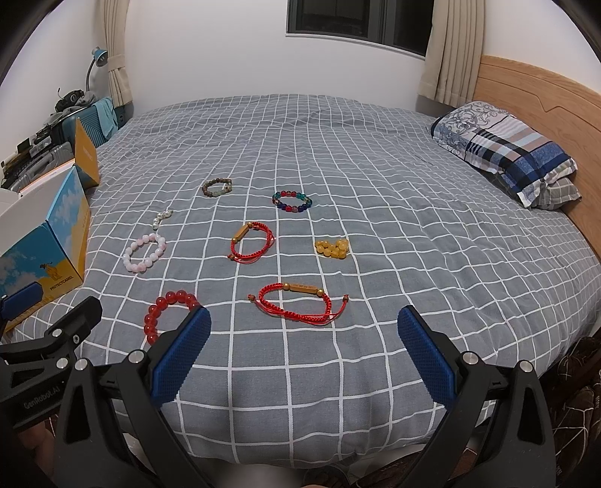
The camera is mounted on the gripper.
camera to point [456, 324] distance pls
~8.5 inches
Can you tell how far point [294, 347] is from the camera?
~7.6 inches
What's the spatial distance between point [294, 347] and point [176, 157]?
~24.5 inches
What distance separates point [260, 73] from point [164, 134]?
~23.5 inches
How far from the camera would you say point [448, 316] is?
~8.8 inches
